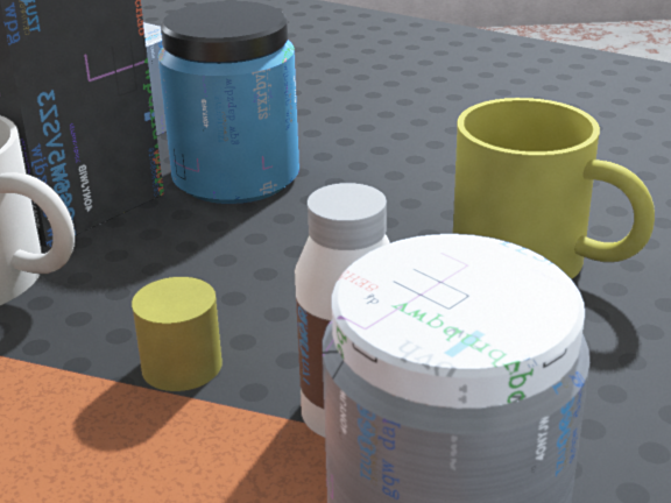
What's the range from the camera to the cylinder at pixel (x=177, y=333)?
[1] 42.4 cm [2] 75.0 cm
1
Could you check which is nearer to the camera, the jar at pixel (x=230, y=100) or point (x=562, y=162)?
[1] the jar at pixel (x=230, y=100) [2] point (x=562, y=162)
2
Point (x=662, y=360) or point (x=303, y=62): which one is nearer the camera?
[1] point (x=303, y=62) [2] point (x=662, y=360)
2
